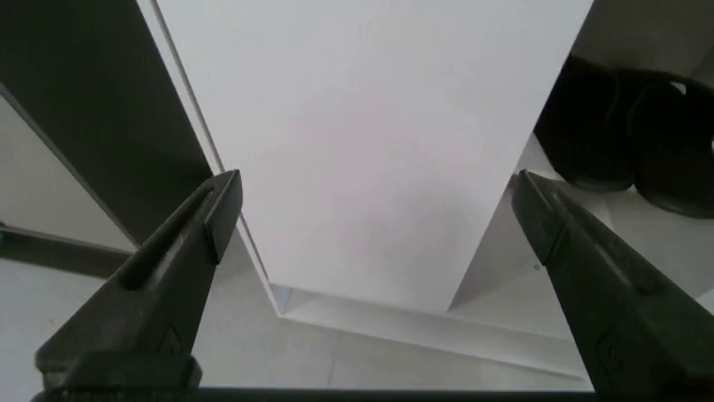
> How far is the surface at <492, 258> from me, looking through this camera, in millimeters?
483 millimeters, roughly.
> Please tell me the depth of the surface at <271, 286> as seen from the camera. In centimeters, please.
Roughly 50.7 centimeters from the viewpoint.
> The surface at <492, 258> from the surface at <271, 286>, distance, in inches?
Approximately 11.9 inches.
